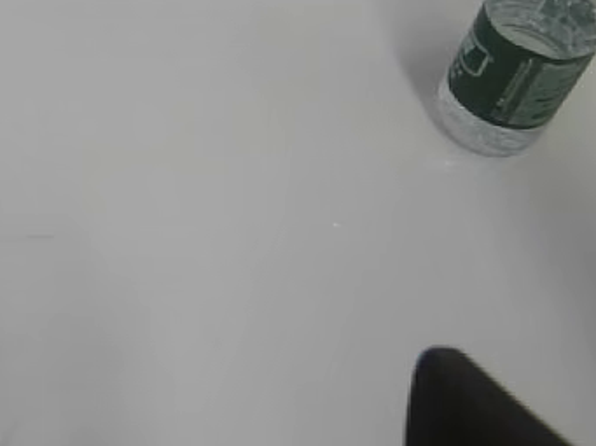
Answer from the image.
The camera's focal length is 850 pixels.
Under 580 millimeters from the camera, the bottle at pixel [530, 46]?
Yes.
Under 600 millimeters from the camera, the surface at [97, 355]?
Yes.
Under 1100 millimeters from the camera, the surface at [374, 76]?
Yes.
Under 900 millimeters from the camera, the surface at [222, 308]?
Yes.
